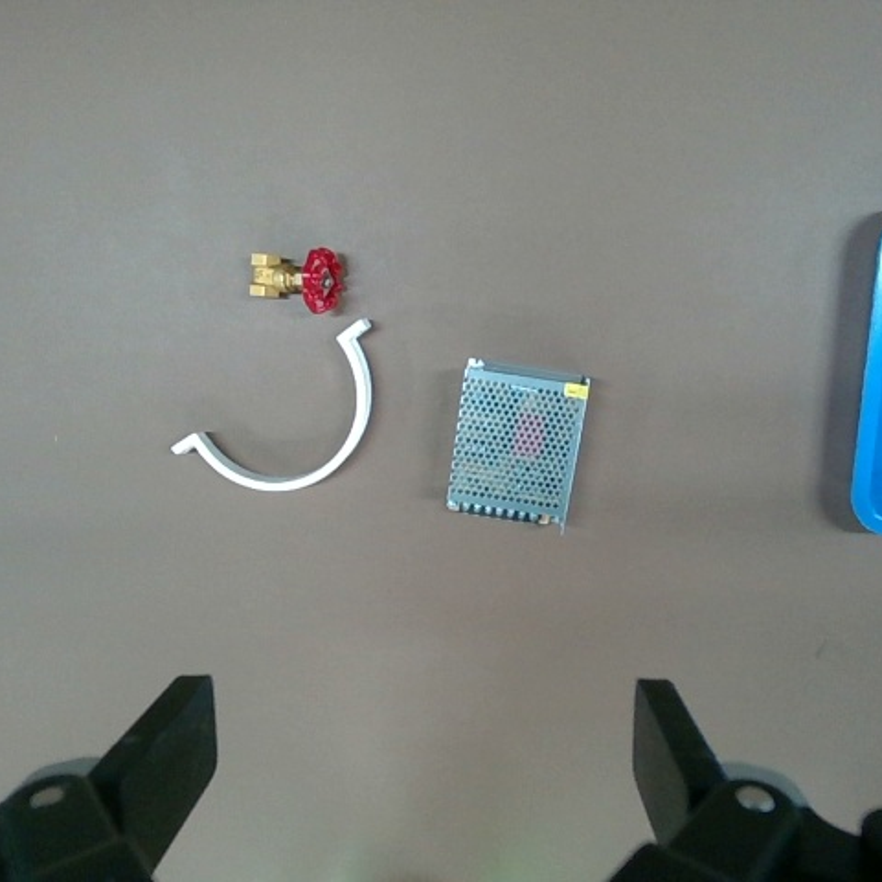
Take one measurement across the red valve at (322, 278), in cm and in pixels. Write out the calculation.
True size ≈ 4.8 cm
Endpoints: (322, 248), (322, 311)
Apparent size = 311 - 248 = 63 px
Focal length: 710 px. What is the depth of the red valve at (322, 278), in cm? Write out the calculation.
Distance = focal length × true size / apparent size = 710 × 4.8 / 63 = 54.1 cm
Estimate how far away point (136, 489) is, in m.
0.632
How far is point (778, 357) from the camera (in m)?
0.586
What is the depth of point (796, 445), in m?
0.598
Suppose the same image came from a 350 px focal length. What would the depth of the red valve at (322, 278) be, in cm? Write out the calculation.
Distance = focal length × true size / apparent size = 350 × 4.8 / 63 = 26.7 cm
